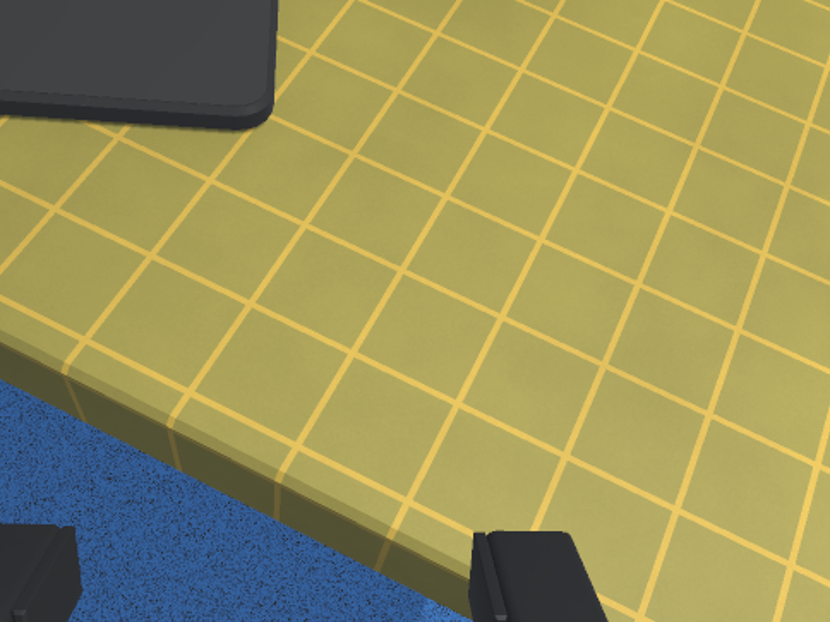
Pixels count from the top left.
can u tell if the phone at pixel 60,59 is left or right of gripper My answer: left.
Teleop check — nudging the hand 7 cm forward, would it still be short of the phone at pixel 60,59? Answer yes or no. yes
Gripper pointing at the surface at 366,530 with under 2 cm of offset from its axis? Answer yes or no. no
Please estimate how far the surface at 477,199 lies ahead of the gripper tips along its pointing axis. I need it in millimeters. 130 mm.
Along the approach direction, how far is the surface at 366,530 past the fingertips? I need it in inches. 2.4 in in the pointing direction.
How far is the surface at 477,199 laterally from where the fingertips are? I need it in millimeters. Just about 45 mm to the right.
